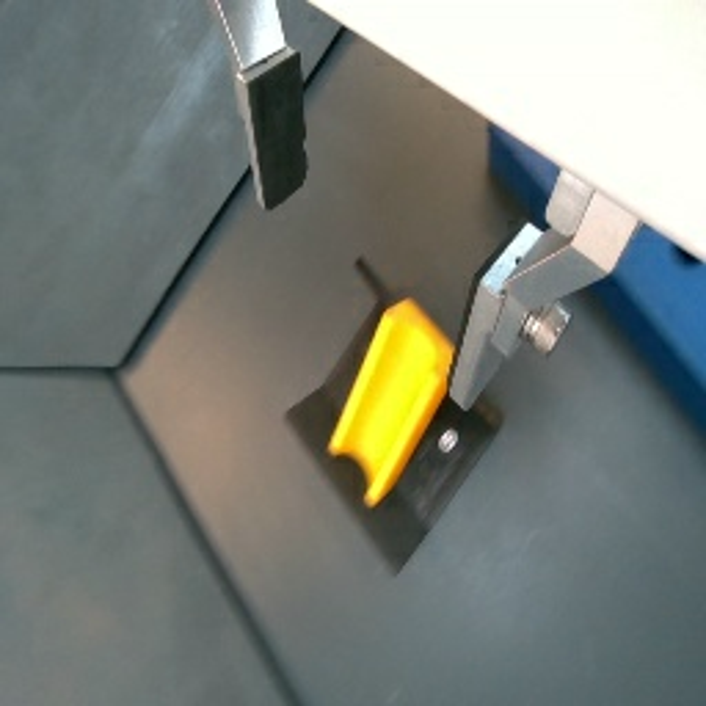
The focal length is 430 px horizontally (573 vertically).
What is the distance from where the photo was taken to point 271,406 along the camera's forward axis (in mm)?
375

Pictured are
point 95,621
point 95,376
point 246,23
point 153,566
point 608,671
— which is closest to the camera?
point 246,23

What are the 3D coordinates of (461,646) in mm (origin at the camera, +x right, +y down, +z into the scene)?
(83, 157, 304)

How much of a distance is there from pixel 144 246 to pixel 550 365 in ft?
1.176

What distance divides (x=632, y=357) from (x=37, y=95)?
491 millimetres

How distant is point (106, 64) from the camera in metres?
0.363

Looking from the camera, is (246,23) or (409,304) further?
(409,304)

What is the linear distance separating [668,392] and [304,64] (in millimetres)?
353

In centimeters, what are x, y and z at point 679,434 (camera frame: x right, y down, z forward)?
(22.1, 4.0, 28.1)

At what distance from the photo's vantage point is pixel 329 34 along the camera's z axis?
1.292 feet

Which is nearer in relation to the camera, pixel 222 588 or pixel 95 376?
pixel 222 588

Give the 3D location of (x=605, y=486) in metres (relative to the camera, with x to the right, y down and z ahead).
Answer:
(0.177, 0.068, 0.290)

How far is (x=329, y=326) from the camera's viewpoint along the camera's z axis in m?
0.369

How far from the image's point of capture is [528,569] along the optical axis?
0.976ft

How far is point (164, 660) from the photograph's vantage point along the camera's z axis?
1.048 feet

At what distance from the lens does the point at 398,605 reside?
0.321 metres

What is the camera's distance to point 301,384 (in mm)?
369

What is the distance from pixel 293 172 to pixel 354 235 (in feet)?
0.731

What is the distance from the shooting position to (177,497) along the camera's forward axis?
0.391m

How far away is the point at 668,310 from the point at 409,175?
0.660 ft

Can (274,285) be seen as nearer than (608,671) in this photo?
No

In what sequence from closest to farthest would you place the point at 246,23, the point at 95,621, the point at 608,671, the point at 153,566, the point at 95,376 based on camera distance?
the point at 246,23
the point at 608,671
the point at 95,621
the point at 153,566
the point at 95,376

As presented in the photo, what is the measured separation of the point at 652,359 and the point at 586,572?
11.5 cm
